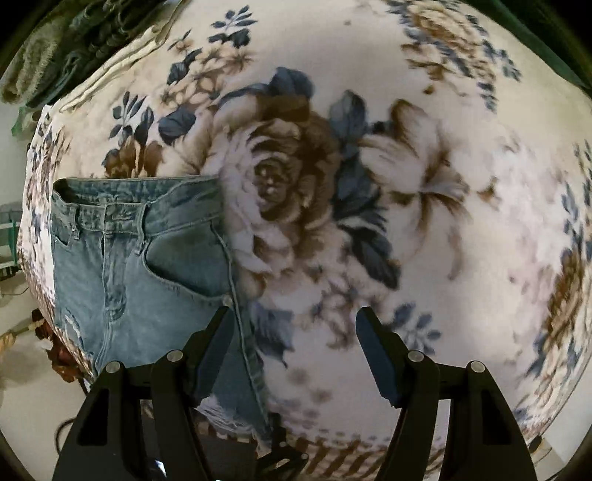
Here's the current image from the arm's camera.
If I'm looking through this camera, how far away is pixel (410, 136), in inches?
I'd estimate 4.7 inches.

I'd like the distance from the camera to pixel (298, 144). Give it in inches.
About 5.3 inches from the camera.

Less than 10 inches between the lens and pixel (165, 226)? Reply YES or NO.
YES

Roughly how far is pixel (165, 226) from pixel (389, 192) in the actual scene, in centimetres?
I get 16.9 centimetres.

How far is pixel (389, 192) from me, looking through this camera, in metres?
Pixel (389, 192) sits about 0.127 metres away.

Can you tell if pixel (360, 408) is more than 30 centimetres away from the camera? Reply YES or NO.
NO

